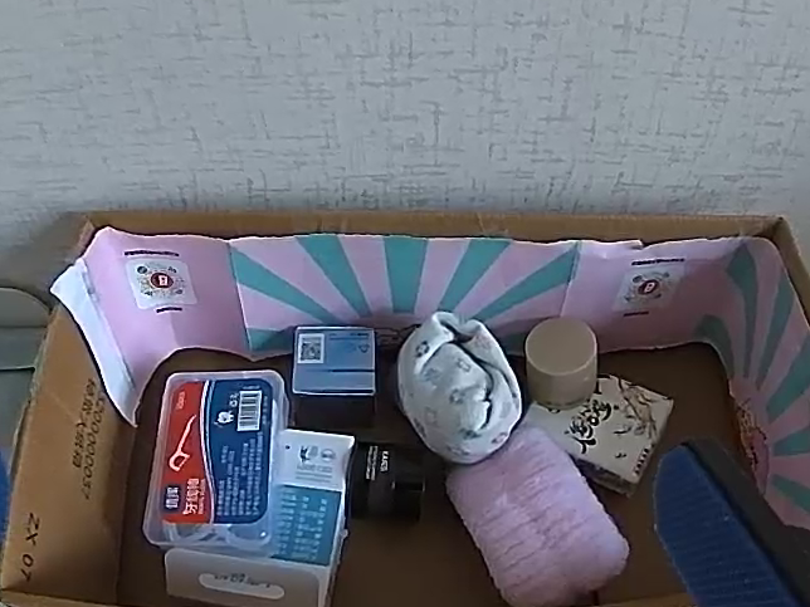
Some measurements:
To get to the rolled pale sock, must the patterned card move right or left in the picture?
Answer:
Left
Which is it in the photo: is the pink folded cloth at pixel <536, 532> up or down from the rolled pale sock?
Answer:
Down
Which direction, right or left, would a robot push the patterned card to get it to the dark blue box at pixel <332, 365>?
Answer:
Left
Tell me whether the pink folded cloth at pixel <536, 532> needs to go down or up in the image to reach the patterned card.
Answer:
Up
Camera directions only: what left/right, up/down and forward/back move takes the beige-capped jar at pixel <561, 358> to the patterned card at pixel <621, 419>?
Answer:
Right by 0.028 meters, down by 0.027 meters, back by 0.003 meters
